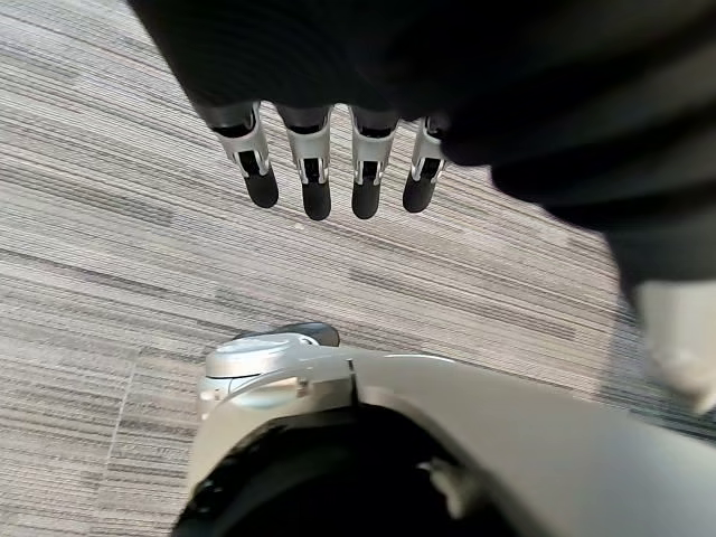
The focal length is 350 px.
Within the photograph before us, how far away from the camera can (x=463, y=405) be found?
0.081 m

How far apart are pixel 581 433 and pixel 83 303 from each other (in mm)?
618

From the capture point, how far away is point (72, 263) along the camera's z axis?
19.73 inches

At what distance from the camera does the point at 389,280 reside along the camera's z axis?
0.611m

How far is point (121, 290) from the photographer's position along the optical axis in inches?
20.21

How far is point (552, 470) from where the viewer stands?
0.063m

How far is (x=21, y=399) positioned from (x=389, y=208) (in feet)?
2.003

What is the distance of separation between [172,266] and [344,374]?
1.667 feet

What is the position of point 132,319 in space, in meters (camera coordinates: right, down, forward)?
(-0.342, 0.045, 0.515)

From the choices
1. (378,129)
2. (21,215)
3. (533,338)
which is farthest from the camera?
(533,338)

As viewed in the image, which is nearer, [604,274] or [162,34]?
[162,34]

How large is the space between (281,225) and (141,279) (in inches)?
8.64

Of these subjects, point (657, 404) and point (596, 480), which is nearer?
point (596, 480)

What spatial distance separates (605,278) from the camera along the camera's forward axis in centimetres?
71.4

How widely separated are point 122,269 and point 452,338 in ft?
1.770

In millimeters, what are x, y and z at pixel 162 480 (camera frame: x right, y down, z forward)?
(-300, 284, 519)

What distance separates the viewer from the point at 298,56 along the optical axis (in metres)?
0.064

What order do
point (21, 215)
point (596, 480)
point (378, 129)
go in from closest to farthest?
point (596, 480) → point (378, 129) → point (21, 215)

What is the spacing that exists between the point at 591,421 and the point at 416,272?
0.552 m

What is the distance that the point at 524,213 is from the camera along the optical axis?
2.216 ft

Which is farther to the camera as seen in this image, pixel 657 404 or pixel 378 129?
pixel 657 404

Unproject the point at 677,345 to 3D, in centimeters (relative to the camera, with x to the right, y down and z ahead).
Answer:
(9.6, 1.7, 10.8)

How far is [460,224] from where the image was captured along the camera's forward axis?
645mm
